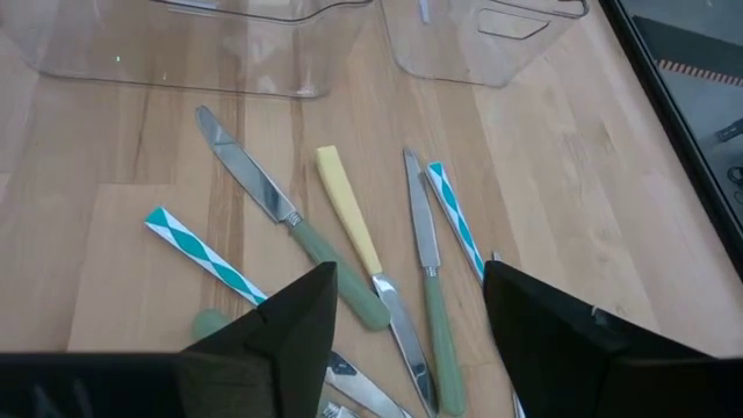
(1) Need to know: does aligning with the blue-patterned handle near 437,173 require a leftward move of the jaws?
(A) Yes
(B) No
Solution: B
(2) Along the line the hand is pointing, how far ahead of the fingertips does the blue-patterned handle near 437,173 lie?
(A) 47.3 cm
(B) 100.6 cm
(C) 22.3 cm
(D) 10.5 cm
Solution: C
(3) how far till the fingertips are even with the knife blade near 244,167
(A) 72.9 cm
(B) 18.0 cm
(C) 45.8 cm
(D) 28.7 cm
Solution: B
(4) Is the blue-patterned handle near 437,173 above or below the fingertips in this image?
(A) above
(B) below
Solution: A
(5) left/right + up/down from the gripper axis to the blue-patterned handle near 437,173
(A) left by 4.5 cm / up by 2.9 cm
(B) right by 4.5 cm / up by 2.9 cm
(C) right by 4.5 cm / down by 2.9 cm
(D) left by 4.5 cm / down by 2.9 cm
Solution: C
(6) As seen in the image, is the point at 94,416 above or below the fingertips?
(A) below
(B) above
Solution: A
